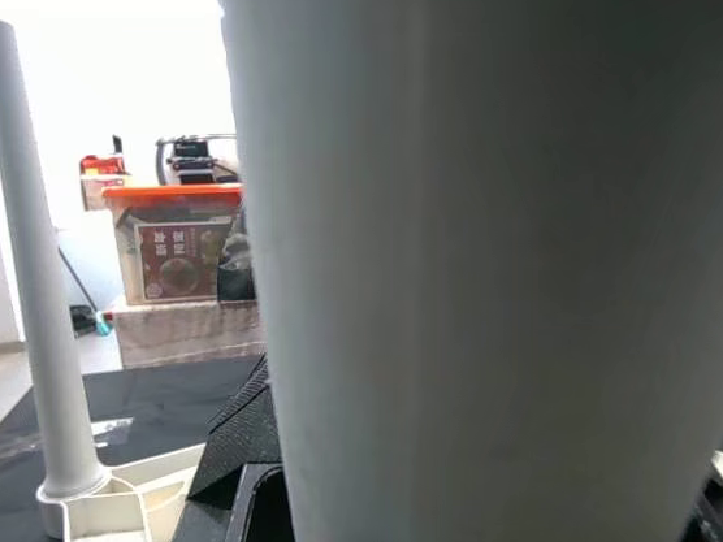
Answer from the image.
**distance camera pixel <128, 471>**
Somewhere near 46.0cm.

**How far from the camera would you say pixel <706, 400> is?**
About 4.9cm.

**Who is nearer to the camera, pixel <152, 350> or pixel <544, 306>?**
Pixel <544, 306>.

**the depth at pixel <8, 128>?**
Its depth is about 37.5cm.

**Identify the one closer to the camera: pixel <68, 351> or pixel <155, 276>.**
Looks like pixel <68, 351>.

